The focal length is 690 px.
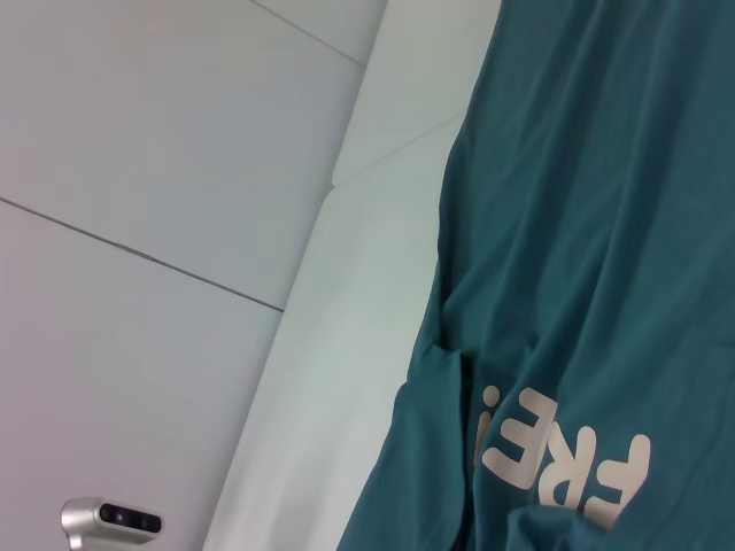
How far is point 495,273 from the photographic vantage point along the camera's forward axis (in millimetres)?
493

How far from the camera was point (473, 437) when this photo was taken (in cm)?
42.5

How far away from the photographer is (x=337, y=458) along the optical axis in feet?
2.081

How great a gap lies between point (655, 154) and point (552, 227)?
8.3cm

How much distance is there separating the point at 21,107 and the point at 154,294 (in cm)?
27.3

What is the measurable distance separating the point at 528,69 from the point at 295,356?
0.439 meters

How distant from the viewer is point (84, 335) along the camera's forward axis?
0.856m

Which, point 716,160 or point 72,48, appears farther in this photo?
point 72,48

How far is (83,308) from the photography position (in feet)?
2.816

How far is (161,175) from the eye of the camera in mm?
913

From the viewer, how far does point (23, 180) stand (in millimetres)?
841

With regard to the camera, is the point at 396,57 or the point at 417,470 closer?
the point at 417,470

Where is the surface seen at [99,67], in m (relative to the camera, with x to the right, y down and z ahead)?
(-0.348, -0.269, 0.890)

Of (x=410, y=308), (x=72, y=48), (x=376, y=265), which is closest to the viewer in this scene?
(x=410, y=308)

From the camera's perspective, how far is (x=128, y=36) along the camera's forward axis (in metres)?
0.909

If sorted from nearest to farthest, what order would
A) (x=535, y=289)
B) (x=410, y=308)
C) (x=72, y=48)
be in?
(x=535, y=289) → (x=410, y=308) → (x=72, y=48)

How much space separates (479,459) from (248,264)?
61.7 cm

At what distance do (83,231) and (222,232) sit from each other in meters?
0.172

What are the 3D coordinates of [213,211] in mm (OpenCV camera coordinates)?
(-217, -91, 939)

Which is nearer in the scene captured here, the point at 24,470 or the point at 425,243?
the point at 425,243

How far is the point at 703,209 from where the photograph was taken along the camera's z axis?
13.77 inches

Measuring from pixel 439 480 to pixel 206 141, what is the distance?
0.647 meters

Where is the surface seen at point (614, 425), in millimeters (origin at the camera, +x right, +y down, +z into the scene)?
(118, 72, 345)
